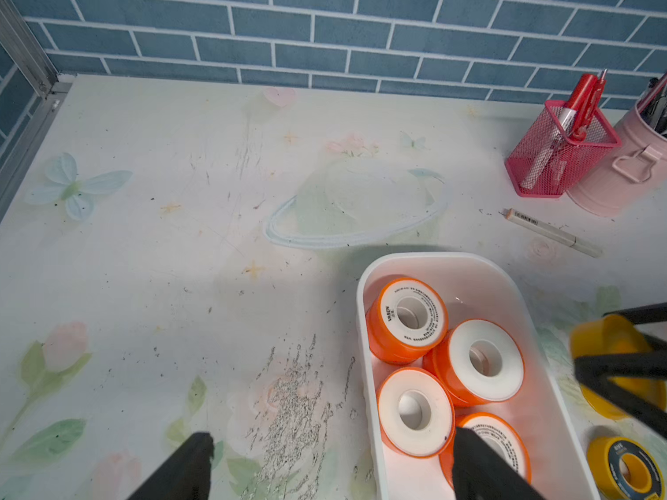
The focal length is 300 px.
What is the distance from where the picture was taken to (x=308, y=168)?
0.44 metres

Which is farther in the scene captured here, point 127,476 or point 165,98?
point 165,98

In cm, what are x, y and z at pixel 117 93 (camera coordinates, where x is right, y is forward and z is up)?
(-34.1, 47.6, 23.0)

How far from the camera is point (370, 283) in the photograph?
29.5 cm

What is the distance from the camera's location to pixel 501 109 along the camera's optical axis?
559mm

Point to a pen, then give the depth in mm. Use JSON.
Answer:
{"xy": [553, 232], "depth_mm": 414}

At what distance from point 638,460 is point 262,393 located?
0.36m

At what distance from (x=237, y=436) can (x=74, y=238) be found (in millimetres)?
290

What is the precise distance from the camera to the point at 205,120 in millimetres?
464

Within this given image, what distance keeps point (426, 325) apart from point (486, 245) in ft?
0.59

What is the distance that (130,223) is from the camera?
0.36 meters

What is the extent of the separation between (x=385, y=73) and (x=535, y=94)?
301mm

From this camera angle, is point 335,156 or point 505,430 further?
point 335,156

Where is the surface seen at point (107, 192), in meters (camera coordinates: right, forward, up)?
(-0.292, 0.382, 0.068)

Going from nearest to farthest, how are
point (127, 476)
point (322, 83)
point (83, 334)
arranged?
point (127, 476) < point (83, 334) < point (322, 83)

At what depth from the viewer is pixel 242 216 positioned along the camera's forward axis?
38.3cm

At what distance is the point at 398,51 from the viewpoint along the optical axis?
0.52 meters

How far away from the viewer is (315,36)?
0.50 metres
